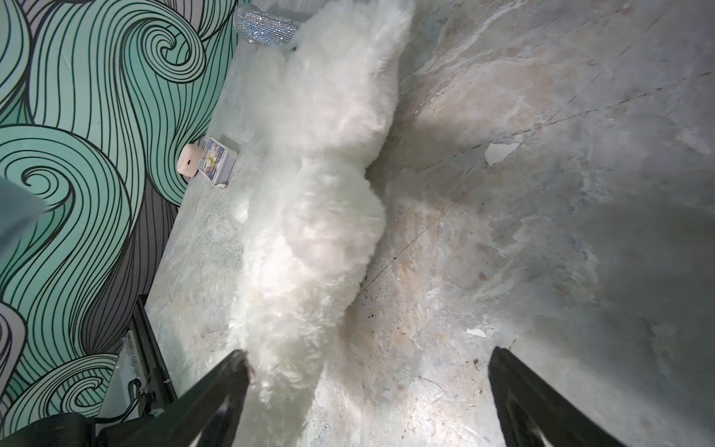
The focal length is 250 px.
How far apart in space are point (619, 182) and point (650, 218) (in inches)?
0.83

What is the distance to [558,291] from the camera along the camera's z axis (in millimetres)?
139

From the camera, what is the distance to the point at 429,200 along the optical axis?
0.637 ft

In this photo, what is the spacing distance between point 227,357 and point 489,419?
14.6cm

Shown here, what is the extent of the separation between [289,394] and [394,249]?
114 millimetres

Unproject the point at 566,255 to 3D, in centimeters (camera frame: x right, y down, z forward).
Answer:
(11.0, 1.8, 13.9)

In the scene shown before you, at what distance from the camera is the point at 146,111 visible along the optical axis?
1.564 ft

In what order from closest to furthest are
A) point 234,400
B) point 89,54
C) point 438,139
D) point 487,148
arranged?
point 234,400 → point 487,148 → point 438,139 → point 89,54

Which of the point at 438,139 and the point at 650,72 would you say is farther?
the point at 438,139

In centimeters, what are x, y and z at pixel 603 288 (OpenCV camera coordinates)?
(12.0, 3.3, 12.8)

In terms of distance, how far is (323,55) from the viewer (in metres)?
0.16

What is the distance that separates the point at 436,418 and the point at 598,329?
4.11 inches

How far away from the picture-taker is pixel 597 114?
0.473 ft

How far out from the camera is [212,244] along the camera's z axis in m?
0.39

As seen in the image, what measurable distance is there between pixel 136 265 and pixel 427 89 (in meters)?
0.65

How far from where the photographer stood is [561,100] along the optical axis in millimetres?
156

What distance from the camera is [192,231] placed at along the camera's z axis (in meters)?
0.45

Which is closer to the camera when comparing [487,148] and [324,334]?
[324,334]

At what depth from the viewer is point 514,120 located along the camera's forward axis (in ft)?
0.56

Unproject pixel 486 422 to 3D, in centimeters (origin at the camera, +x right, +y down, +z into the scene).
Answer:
(6.8, 11.0, 14.5)

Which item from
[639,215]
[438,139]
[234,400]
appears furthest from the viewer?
[438,139]

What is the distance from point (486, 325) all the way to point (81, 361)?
77.3 cm

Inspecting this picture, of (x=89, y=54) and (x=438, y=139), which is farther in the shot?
(x=89, y=54)
